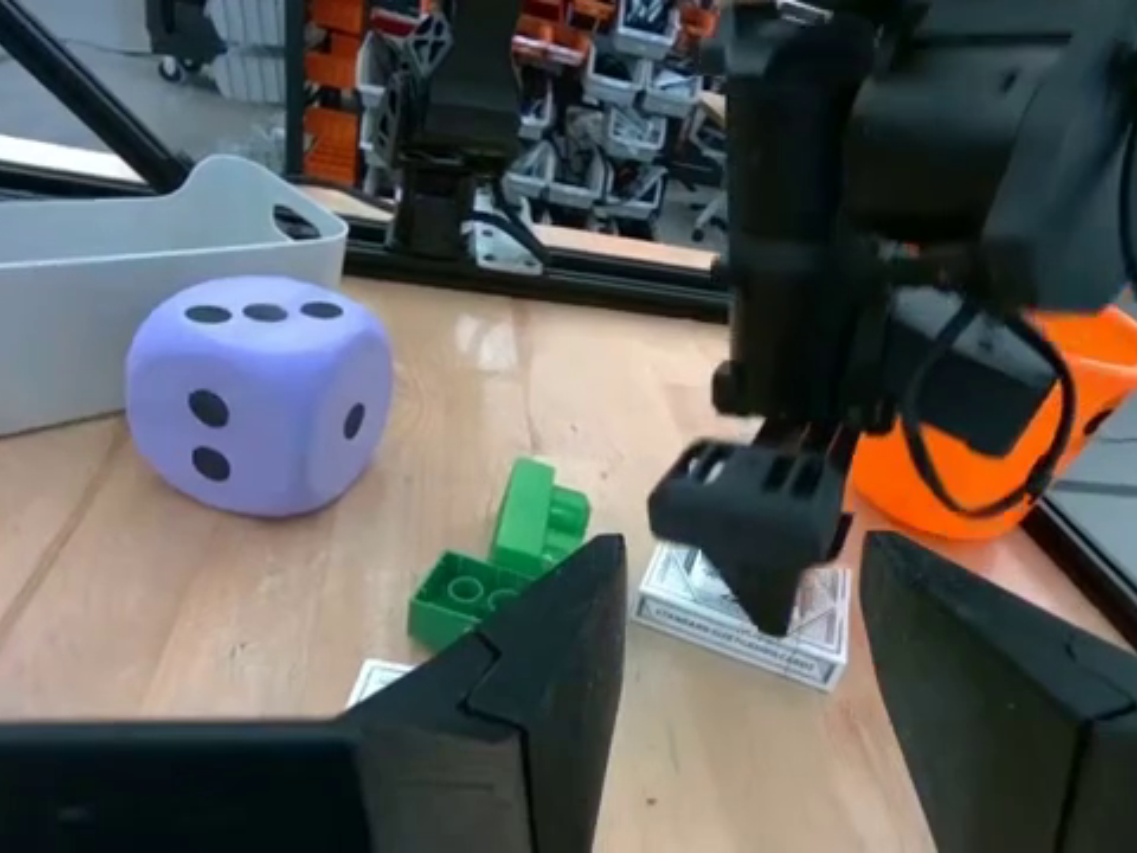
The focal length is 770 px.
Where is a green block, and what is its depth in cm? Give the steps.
Position in the image: (465, 591)
Edges: (407, 627), (489, 567)
Apparent span = sqrt((489 - 407)^2 + (627 - 567)^2) = 102 px
True span ≈ 3.7 cm
Depth = focal length * true span / apparent span = 770 * 3.7 / 102 = 27.9 cm
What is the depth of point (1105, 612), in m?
0.416
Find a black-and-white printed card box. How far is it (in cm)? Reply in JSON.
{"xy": [688, 605], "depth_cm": 32.0}
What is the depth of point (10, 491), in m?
0.306
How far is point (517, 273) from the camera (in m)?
0.582
